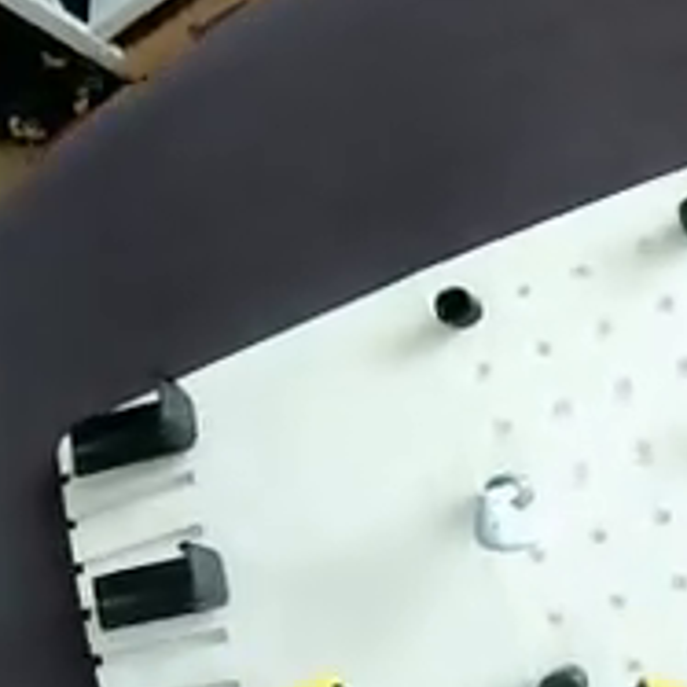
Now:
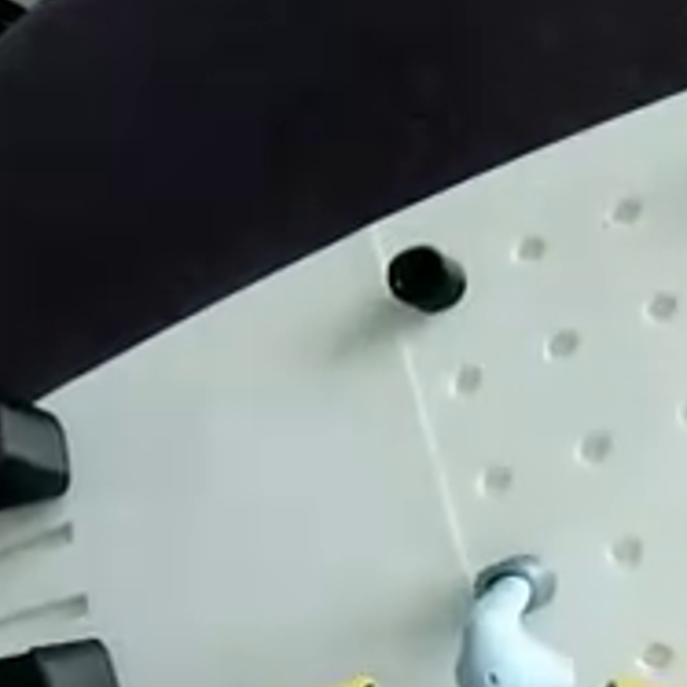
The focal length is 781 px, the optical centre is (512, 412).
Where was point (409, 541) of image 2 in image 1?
[443, 470]
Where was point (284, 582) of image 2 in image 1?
[358, 501]
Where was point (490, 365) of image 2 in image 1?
[496, 362]
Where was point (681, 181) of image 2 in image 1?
[615, 250]
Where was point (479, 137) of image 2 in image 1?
[491, 217]
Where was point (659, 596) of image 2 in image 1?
[598, 501]
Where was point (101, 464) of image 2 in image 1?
[221, 428]
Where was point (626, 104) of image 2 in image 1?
[585, 198]
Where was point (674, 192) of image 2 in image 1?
[610, 257]
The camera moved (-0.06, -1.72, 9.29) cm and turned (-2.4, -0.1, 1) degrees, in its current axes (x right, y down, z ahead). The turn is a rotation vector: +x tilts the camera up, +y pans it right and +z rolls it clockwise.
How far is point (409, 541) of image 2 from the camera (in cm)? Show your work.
Match in image 1: (443, 470)
Lens distortion: small
With the camera's turn undone = (443, 470) rotated by (2.4, 0.1, -1) degrees = (445, 438)
Parallax in y = 438 - 541 = -103 px
Pixels from centre = 438 - 412 = 26 px
Depth = (focal length * move down - pixels from centre * move ahead) / parallax = (781 * (-1.72) - 26 * 9.29) / (-103) = (-1343.32 - 241.54) / (-103) = -1584.86 / (-103) = 15.4 cm
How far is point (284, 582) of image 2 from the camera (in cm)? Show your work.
Match in image 1: (358, 501)
Lens distortion: too large to triangulate
Depth by eye: about 16.0 cm
